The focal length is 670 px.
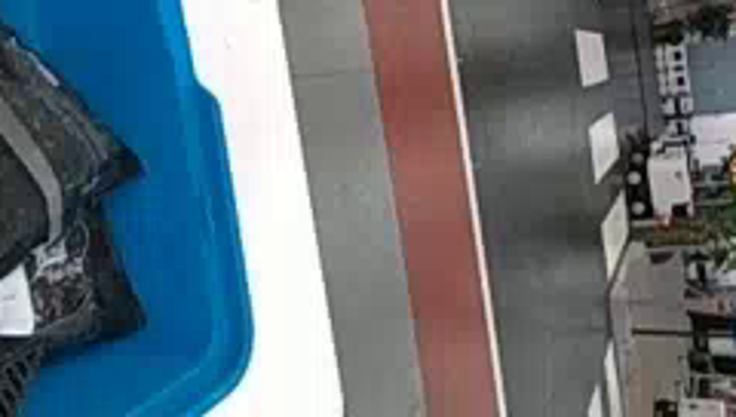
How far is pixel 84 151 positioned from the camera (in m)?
0.230

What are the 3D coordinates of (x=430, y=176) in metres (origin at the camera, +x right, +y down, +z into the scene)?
(0.262, -0.145, 2.942)

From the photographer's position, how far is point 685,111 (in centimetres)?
1288.6

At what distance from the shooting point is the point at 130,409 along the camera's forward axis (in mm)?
239

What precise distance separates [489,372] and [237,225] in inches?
129.28

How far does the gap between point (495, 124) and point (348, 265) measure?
2.005 meters

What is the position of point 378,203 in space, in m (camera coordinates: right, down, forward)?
(0.030, -0.020, 2.340)

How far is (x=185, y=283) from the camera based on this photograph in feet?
0.902

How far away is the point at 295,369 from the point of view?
0.451 meters

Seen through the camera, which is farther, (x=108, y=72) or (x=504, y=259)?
(x=504, y=259)

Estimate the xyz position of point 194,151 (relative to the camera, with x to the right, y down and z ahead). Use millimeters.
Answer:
(-71, -23, 265)

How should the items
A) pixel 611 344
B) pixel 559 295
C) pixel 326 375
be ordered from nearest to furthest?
pixel 326 375
pixel 559 295
pixel 611 344

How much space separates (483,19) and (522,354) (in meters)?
1.891

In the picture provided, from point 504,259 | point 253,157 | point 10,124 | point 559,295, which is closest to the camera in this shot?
point 10,124

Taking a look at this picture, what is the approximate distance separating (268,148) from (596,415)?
5.685m

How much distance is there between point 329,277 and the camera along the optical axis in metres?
2.002

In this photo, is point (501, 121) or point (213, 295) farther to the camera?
point (501, 121)

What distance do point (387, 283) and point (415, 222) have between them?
449 mm

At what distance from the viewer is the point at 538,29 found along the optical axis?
4999mm

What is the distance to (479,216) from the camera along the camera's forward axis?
11.425 ft

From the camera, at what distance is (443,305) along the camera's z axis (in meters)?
2.947

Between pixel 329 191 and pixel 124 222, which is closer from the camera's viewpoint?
pixel 124 222

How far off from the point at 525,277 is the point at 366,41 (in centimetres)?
225.5
